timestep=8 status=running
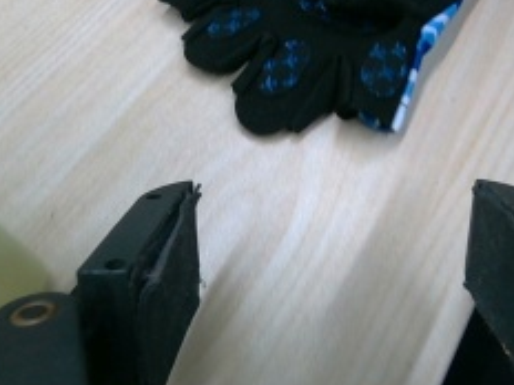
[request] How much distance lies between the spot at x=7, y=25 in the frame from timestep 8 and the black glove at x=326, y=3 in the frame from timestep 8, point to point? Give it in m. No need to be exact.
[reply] 0.11 meters
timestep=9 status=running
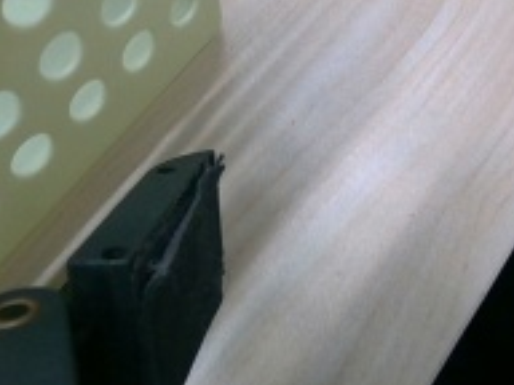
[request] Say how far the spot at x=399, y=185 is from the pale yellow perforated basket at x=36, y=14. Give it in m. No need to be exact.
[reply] 0.08 meters
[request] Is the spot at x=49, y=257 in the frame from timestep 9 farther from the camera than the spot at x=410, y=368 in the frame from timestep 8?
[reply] yes
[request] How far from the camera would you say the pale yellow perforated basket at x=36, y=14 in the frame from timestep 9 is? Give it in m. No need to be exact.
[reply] 0.10 meters
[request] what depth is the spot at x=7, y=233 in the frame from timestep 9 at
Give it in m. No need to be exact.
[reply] 0.13 meters
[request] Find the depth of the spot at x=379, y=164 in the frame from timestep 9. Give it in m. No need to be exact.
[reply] 0.14 meters
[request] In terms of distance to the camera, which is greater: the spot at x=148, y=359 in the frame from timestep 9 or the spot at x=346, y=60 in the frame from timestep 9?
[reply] the spot at x=346, y=60 in the frame from timestep 9
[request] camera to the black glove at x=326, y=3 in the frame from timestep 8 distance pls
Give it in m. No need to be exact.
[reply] 0.14 meters
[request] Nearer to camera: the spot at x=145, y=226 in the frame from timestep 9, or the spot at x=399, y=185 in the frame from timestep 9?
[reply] the spot at x=145, y=226 in the frame from timestep 9
